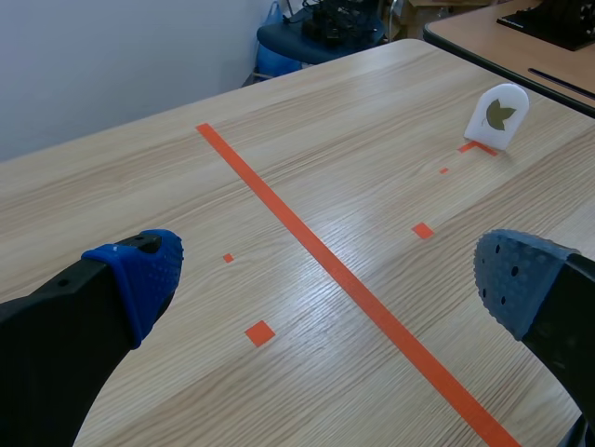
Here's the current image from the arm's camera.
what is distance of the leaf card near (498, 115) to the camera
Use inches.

Around 19.6 in.

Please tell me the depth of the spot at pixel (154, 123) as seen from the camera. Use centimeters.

It's about 53.0 cm away.

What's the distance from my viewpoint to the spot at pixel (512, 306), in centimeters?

The camera is 9.5 cm from the spot at pixel (512, 306).

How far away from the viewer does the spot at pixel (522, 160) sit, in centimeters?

Around 51.0 cm.

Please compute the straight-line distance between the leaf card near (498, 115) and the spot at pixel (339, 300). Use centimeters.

I get 35.7 cm.

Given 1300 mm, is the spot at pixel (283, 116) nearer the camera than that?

yes

